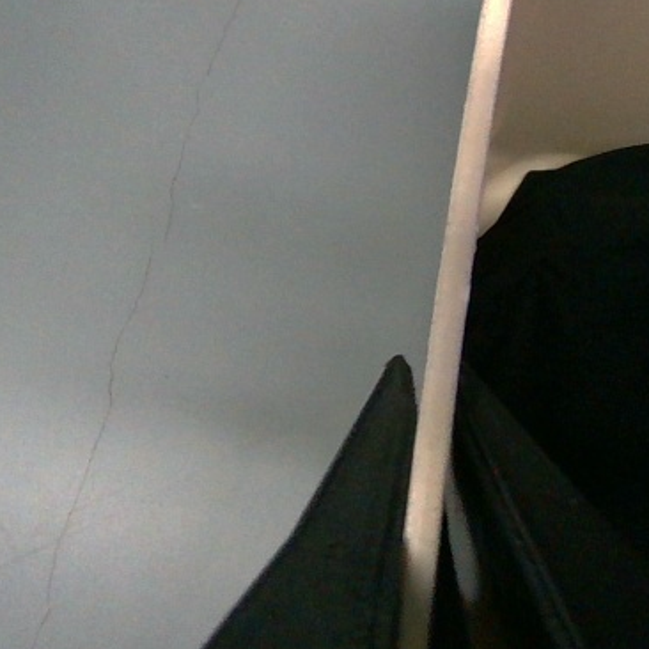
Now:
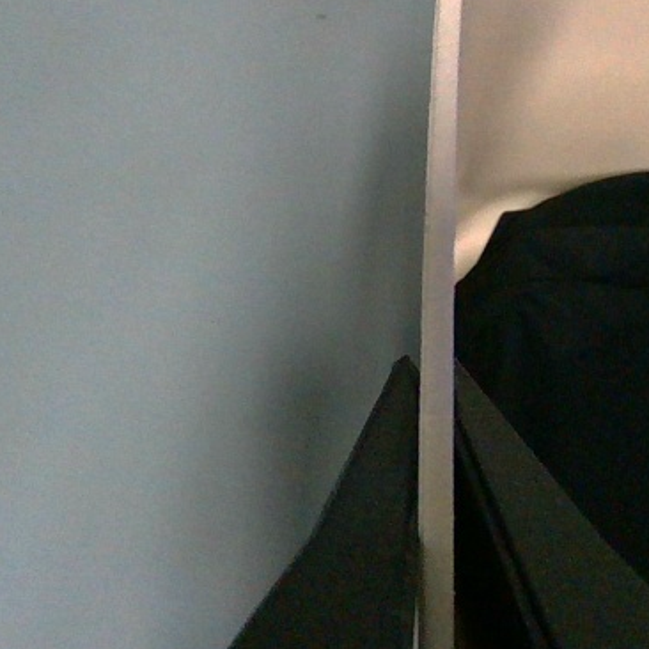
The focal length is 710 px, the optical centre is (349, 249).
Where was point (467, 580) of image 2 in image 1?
on the gripper
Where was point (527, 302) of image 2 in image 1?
[545, 267]
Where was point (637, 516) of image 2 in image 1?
[636, 488]
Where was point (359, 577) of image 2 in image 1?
on the gripper
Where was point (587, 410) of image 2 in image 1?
[596, 380]
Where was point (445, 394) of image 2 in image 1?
on the gripper
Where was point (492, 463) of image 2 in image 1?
on the gripper
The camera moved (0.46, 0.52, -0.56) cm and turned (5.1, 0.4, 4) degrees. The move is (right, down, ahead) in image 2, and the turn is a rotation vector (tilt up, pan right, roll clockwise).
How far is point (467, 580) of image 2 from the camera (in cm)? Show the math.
Same point in image 1: it moves with the camera, so can't triangulate
Depth by eye ≈ 7.7 cm
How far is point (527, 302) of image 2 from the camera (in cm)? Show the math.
Same point in image 1: (545, 267)
Lens distortion: small
With the camera's turn undone = (545, 267) rotated by (-5.1, -0.4, -4) degrees = (544, 317)
Disparity in x = 544 − 527 = 17 px
Pixels from centre = 544 − 349 = 195 px
Depth = (focal length × move right − pixels from centre × move ahead) ÷ disparity = (710 × 0.46 − 195 × (-0.56)) ÷ 17 = (326.6 − (-109.2)) ÷ 17 = 435.8 ÷ 17 = 25.6 cm
